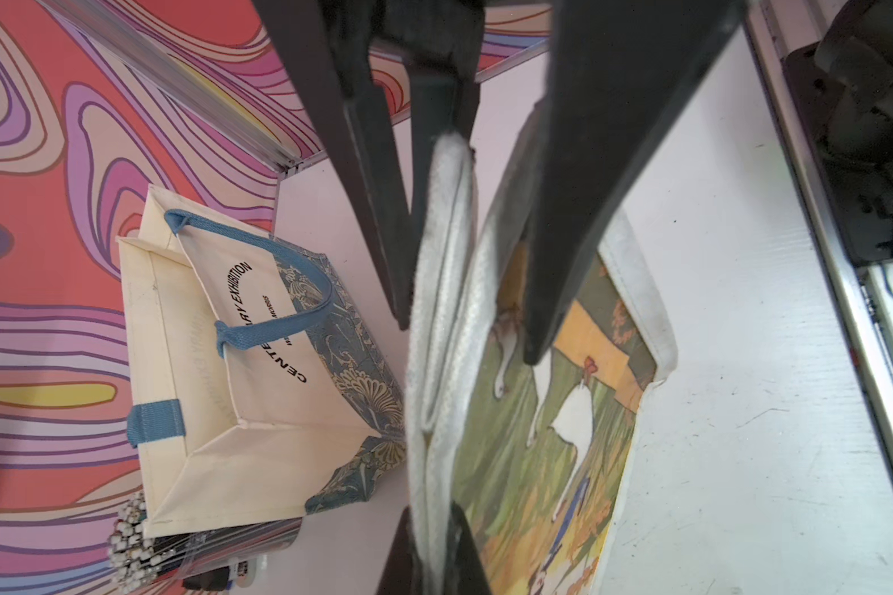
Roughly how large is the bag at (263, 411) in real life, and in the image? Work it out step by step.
Real size: about 29.5 cm
Opposite edges: (241, 223), (277, 520)
Size in pixels = sqrt((277 - 241)^2 + (520 - 223)^2) = 299 px
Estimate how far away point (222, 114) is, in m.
0.668
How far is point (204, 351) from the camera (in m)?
0.414
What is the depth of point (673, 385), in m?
0.341
